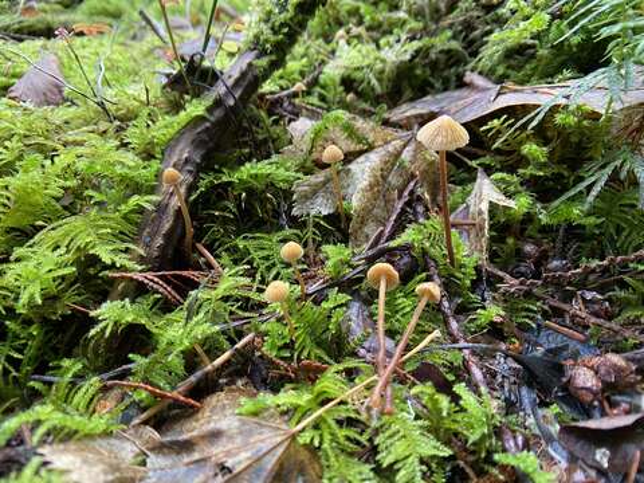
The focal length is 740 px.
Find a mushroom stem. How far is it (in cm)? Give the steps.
Location: (446, 205)
Edge pixels: (440, 150), (452, 266)
Size in the image = sqrt((452 - 440)^2 + (266 - 150)^2) = 117 px
Actual size ≈ 3.7 cm
Depth = focal length * actual size / size in the image = 740 * 3.7 / 117 = 23.4 cm
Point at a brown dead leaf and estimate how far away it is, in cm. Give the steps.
Location: (360, 175)
Edge pixels: (294, 184), (434, 167)
Size in the image = sqrt((434 - 294)^2 + (184 - 167)^2) = 141 px
Actual size ≈ 5.2 cm
Depth = focal length * actual size / size in the image = 740 * 5.2 / 141 = 27.3 cm
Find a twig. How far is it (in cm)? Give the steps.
Location: (456, 329)
Edge pixels: (425, 256), (485, 393)
Size in the image = sqrt((485 - 425)^2 + (393 - 256)^2) = 150 px
Actual size ≈ 4.4 cm
Depth = focal length * actual size / size in the image = 740 * 4.4 / 150 = 21.7 cm
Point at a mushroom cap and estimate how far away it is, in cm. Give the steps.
Location: (443, 134)
Edge pixels: (416, 134), (468, 134)
Size in the image = 468 - 416 = 52 px
Actual size ≈ 1.6 cm
Depth = focal length * actual size / size in the image = 740 * 1.6 / 52 = 22.8 cm
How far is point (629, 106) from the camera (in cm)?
25.0
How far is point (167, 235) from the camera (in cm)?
24.5
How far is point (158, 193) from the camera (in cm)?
25.4
